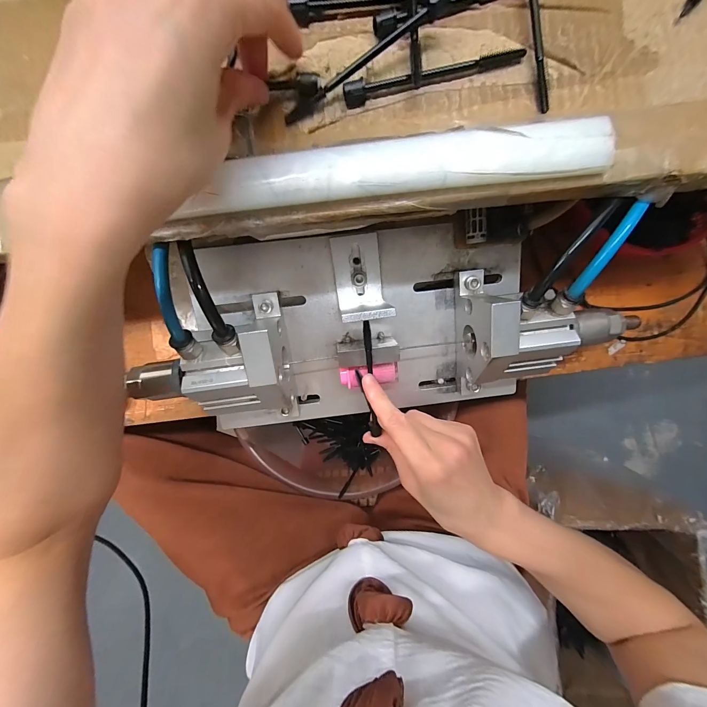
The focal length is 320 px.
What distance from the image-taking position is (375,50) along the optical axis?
168 millimetres

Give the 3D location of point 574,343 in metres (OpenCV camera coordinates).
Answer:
(0.155, -0.007, 0.223)

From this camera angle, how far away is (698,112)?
0.175 meters

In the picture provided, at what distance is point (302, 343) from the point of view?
278 millimetres

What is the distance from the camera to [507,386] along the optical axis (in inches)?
11.70

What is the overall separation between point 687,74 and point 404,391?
0.261m

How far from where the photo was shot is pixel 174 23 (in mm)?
103

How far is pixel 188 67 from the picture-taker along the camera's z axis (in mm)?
110

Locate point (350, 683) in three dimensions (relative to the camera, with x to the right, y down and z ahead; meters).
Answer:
(-0.002, 0.226, 0.218)

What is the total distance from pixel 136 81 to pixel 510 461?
50.2cm

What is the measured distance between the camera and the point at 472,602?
1.094 feet

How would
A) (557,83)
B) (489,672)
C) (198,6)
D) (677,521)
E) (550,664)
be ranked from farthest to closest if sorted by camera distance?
(677,521)
(550,664)
(489,672)
(557,83)
(198,6)

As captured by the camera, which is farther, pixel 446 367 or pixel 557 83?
pixel 446 367

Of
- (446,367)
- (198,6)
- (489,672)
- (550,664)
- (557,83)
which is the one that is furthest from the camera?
(550,664)

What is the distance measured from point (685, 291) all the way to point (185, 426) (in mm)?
594

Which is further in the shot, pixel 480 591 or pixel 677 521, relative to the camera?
pixel 677 521

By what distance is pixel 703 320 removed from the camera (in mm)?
318

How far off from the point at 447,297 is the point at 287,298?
0.447 feet

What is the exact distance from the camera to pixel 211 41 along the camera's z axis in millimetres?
112

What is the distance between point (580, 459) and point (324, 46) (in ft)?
2.856

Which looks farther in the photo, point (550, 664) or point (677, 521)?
point (677, 521)

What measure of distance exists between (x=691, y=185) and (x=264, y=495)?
0.492 m

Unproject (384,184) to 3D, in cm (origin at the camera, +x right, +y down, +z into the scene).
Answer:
(1.6, -8.9, 16.7)
